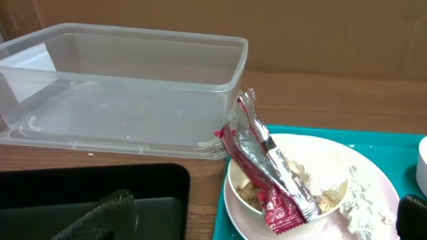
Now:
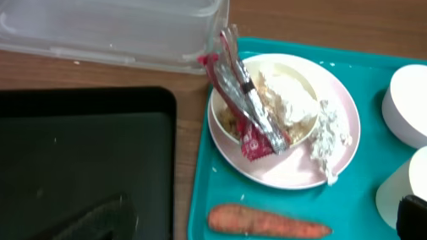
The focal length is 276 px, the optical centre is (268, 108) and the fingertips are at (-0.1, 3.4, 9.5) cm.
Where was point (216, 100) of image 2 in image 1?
[233, 174]
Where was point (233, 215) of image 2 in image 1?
out of view
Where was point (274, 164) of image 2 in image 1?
out of view
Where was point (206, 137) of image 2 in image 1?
[222, 220]
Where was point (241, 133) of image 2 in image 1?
[263, 203]
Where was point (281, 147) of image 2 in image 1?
[312, 213]
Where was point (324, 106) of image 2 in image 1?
[353, 173]
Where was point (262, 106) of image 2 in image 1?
[285, 166]
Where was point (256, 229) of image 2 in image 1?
out of view
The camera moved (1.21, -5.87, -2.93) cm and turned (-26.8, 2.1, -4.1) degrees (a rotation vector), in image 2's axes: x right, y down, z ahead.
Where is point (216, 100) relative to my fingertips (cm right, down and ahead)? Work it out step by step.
Same point in image 1: (233, 174)
Lens distortion: small
Corrected for the turn = (233, 174) rotated by (26.8, -2.1, 4.1) degrees = (222, 39)
Disparity in y = 39 - 100 = -61 px
Pixels from centre = 39 - 108 = -69 px
Depth = (focal length * move down - pixels from centre * move ahead) / disparity = (276 * (-5.87) - (-69) * (-2.93)) / (-61) = (-1620.12 - 202.17) / (-61) = -1822.29 / (-61) = 29.9 cm
Right of the camera = (x - centre x) * depth / focal length = (216 - 268) * 29.9 / 276 = -5.6 cm
Down from the camera = (y - centre y) * depth / focal length = (100 - 108) * 29.9 / 276 = -0.9 cm
Offset = (right, down, depth) - fingertips = (-5.6, -0.9, 29.9) - (-0.1, 3.4, 9.5) = (-5.5, -4.3, 20.4) cm
Between the fingers? no
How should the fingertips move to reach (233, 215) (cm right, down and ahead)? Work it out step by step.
Same point in image 1: out of view, so can't triangulate
Depth by eye ~ 25.4 cm
Right of the camera ~ -3.2 cm
Down from the camera ~ 10.0 cm
Offset = (right, down, depth) - fingertips = (-3.2, 10.0, 25.4) - (-0.1, 3.4, 9.5) = (-3.1, 6.6, 15.9) cm
Between the fingers? no
